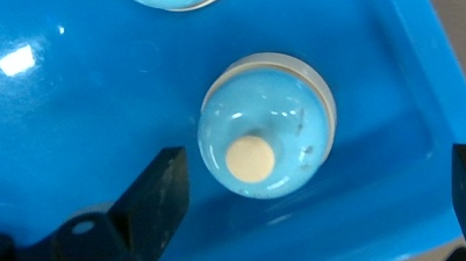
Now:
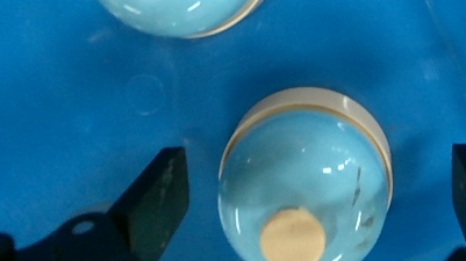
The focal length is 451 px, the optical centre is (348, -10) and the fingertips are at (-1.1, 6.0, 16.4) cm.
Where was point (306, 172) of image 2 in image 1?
[263, 112]
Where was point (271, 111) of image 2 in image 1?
[241, 68]
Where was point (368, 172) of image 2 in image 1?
[310, 113]
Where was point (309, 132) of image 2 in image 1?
[268, 84]
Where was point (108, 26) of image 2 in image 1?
out of view
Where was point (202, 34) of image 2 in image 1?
[188, 8]
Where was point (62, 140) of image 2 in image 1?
[81, 92]
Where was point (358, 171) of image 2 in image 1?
[301, 111]
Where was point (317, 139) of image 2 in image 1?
[274, 89]
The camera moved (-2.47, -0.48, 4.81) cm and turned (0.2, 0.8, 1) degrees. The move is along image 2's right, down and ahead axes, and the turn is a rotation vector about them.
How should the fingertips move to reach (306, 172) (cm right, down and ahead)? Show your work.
In image 1: (263, 112)
Lens distortion: small
Corrected for the turn = (263, 112) rotated by (-0.2, -0.8, -1) degrees = (259, 116)
Parallax in y = 116 − 172 = -56 px
Pixels from centre = 116 − (-10) = 126 px
Depth = (focal length × move down − pixels from centre × move ahead) ÷ parallax = (451 × (-0.48) − 126 × 4.81) ÷ (-56) = (-216.48 − 606.06) ÷ (-56) = -822.54 ÷ (-56) = 14.7 cm
Right of the camera = (x − centre x) × depth ÷ focal length = (306 − 348) × 14.7 ÷ 451 = -1.4 cm
Down from the camera = (y − centre y) × depth ÷ focal length = (172 − (-10)) × 14.7 ÷ 451 = 5.9 cm
From the fingertips = (right, down, depth) − fingertips = (-1.4, 5.9, 14.7) − (-1.1, 6.0, 16.4) = (-0.3, -0.1, -1.7) cm
Would the fingertips close on that exact spot? yes
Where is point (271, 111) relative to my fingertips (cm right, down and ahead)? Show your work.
In image 1: (241, 68)
Lens distortion: small
Corrected for the turn = (241, 68) rotated by (-0.2, -0.8, -1) degrees = (236, 72)
Parallax in y = 72 − 111 = -39 px
Pixels from centre = 72 − (-10) = 82 px
Depth = (focal length × move down − pixels from centre × move ahead) ÷ parallax = (451 × (-0.48) − 82 × 4.81) ÷ (-39) = (-216.48 − 394.42) ÷ (-39) = -610.9 ÷ (-39) = 15.7 cm
Right of the camera = (x − centre x) × depth ÷ focal length = (271 − 348) × 15.7 ÷ 451 = -2.7 cm
Down from the camera = (y − centre y) × depth ÷ focal length = (111 − (-10)) × 15.7 ÷ 451 = 4.2 cm
From the fingertips = (right, down, depth) − fingertips = (-2.7, 4.2, 15.7) − (-1.1, 6.0, 16.4) = (-1.6, -1.8, -0.7) cm
Would the fingertips close on that exact spot? no
